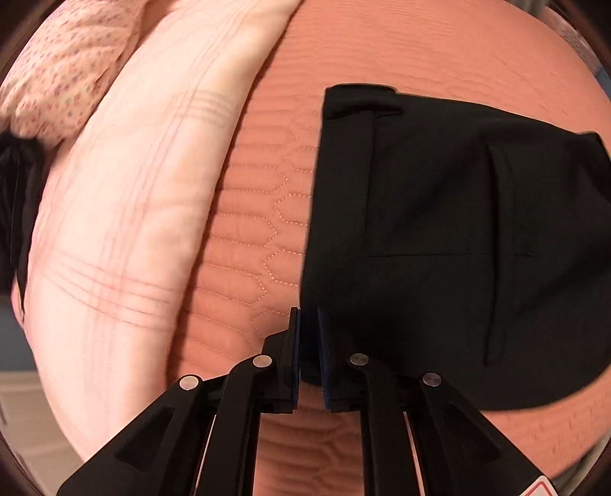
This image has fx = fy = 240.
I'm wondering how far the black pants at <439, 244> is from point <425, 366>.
roughly 0.074 meters

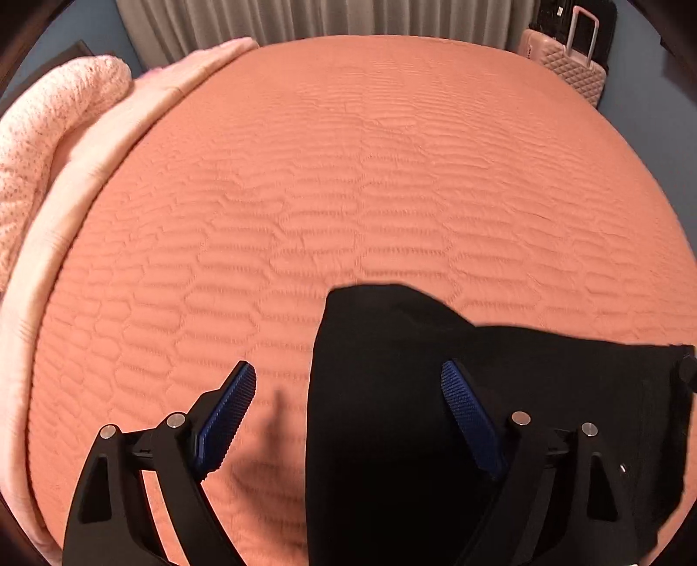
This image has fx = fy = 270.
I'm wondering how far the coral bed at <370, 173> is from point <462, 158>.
roughly 0.096 meters

